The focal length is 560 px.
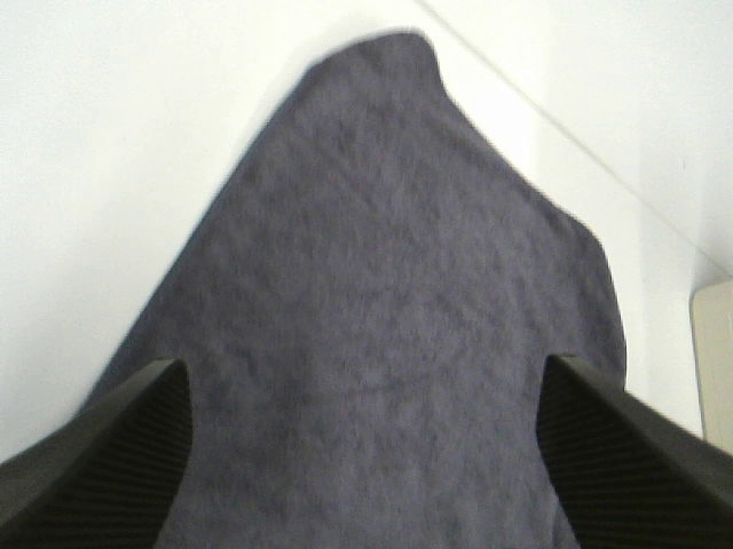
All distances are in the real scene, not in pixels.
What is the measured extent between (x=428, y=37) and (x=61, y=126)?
10.92 inches

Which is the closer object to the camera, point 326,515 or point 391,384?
point 326,515

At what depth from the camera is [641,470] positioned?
0.273ft

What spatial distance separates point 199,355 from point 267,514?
81 millimetres

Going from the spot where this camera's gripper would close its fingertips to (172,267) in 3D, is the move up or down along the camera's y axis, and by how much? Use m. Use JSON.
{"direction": "up", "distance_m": 0.023}

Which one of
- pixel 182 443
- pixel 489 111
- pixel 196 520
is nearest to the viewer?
pixel 182 443

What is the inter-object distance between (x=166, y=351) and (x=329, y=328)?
0.293ft

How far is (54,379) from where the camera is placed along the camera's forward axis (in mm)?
232

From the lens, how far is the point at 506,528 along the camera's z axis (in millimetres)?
351

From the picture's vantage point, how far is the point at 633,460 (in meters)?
0.086

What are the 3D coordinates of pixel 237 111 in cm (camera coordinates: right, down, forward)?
(-7.0, -7.6, 31.3)

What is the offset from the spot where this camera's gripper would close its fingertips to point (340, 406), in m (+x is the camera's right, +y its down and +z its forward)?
(-0.013, 0.053, 0.184)

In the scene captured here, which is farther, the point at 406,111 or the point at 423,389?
the point at 406,111

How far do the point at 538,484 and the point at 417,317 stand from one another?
0.142 m

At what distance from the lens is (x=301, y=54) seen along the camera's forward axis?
35.2cm

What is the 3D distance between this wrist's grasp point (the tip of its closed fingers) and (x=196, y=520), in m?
0.170

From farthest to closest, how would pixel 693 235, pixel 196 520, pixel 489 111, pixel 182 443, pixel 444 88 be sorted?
pixel 693 235
pixel 489 111
pixel 444 88
pixel 196 520
pixel 182 443

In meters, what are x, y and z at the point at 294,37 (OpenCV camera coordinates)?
(-0.043, -0.131, 0.351)

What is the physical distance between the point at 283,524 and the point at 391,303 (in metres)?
0.134

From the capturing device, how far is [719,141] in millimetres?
750

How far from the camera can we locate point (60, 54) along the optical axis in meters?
0.263

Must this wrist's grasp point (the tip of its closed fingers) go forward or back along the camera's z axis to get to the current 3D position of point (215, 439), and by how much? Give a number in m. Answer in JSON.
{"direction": "forward", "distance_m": 0.140}

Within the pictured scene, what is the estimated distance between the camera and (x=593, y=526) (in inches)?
3.91

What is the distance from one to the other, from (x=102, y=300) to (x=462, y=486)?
0.750ft

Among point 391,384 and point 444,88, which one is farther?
point 444,88

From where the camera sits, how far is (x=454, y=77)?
1.442 feet

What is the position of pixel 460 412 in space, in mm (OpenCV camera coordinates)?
(60, 102, 355)
